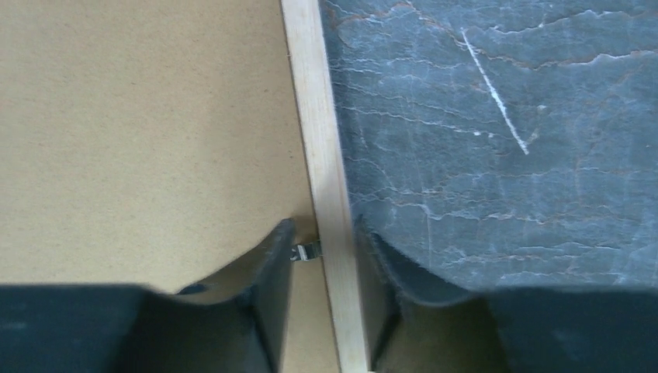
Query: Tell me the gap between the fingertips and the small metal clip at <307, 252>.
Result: 0.016 metres
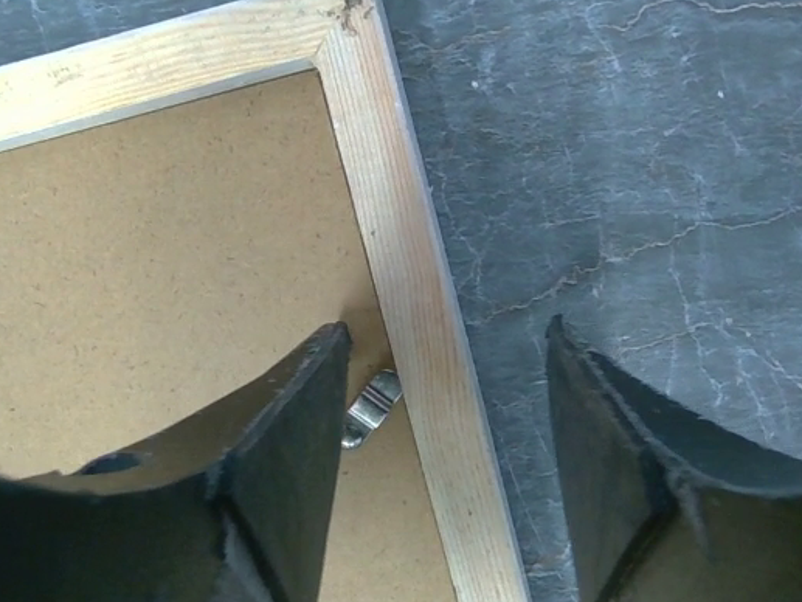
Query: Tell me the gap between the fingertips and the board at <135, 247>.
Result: 0.076 metres
